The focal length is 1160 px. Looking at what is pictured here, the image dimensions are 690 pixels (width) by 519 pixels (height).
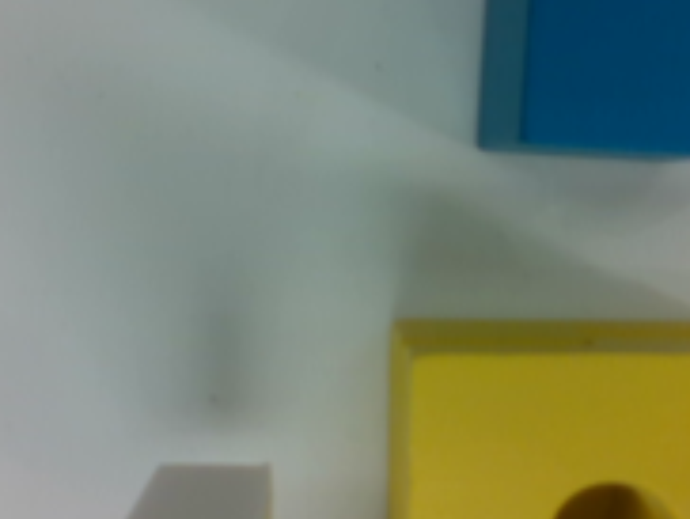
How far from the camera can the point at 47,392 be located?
170 millimetres

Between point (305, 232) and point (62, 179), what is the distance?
36 millimetres

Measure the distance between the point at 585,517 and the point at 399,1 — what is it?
0.078 metres

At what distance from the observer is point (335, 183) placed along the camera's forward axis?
16.9 cm

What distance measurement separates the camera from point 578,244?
0.172 metres

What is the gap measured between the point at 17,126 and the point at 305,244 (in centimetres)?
4.5

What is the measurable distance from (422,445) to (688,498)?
33 millimetres

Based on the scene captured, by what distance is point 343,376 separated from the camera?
17.2 cm

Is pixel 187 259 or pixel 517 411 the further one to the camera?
pixel 187 259

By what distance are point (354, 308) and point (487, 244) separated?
22mm

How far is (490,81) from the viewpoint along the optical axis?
0.531 feet

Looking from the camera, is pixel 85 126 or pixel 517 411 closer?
pixel 517 411

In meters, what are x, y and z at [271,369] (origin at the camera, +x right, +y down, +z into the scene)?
(-0.011, 0.016, 0.171)

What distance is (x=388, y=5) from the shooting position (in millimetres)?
168

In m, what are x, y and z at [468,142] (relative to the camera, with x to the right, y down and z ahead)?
(0.018, -0.017, 0.170)

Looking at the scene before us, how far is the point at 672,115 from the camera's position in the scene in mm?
144

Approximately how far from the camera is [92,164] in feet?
0.551

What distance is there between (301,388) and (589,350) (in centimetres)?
4.5

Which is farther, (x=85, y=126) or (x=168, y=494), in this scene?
(x=85, y=126)

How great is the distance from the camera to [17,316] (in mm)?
169

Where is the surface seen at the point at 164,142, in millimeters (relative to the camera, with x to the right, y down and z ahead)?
(-26, -17, 168)
